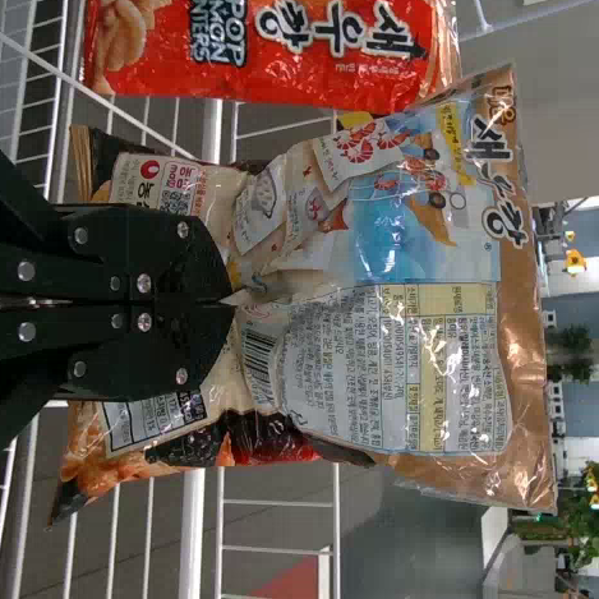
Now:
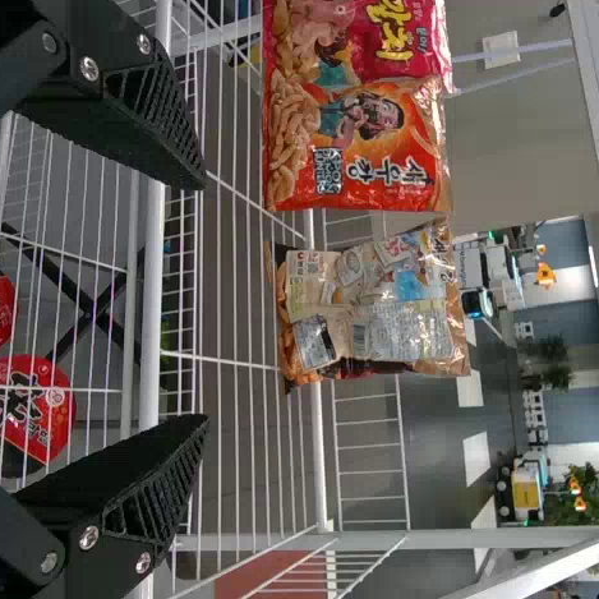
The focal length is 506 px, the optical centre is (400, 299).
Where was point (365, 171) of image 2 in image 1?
[295, 27]
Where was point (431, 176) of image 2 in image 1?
[421, 43]
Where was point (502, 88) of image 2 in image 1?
[541, 28]
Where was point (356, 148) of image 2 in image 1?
out of view
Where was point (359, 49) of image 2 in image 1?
out of view
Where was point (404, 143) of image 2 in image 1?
out of view
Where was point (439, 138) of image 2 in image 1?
out of view
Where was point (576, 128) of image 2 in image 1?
out of view
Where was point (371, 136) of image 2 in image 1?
out of view
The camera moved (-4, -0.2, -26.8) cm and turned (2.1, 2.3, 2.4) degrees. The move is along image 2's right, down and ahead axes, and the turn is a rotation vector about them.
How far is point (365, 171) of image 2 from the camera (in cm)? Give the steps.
Same point in image 1: (295, 27)
Lens distortion: small
Corrected for the turn = (295, 27) rotated by (-2.1, -2.3, -2.4) degrees = (265, 53)
Shift in y = 53 - 171 = -118 px
Pixels from centre = 53 - 299 = -246 px
Depth = (focal length · move down - pixels from centre · move ahead) / shift = (506 · (-0.2) - (-246) · (-26.8)) / (-118) = (-101.2 - 6592.8) / (-118) = -6694 / (-118) = 56.7 cm
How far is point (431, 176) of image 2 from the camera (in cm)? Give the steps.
Same point in image 1: (421, 43)
Lens distortion: small
Corrected for the turn = (421, 43) rotated by (-2.1, -2.3, -2.4) degrees = (390, 66)
Shift in y = 66 - 176 = -110 px
Pixels from centre = 66 - 299 = -233 px
Depth = (focal length · move down - pixels from centre · move ahead) / shift = (506 · (-0.2) - (-233) · (-26.8)) / (-110) = (-101.2 - 6244.4) / (-110) = -6345.6 / (-110) = 57.7 cm
